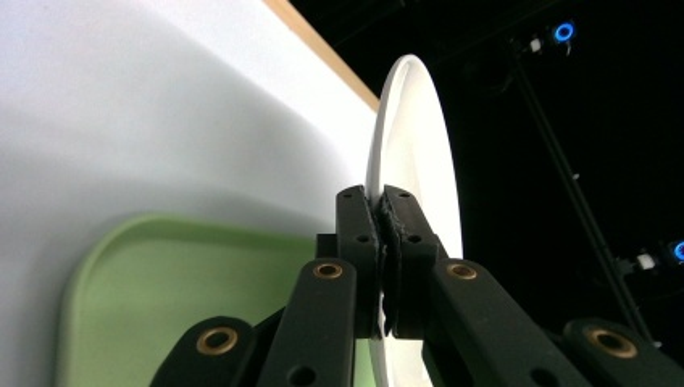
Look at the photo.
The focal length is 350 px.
Query: Give me the direct distance from the surface at 57,347 to the surface at 25,271. Write numbers in words.
Result: Twenty-seven millimetres.
Query: Give the pixel coordinates of a plate.
Result: 420,152
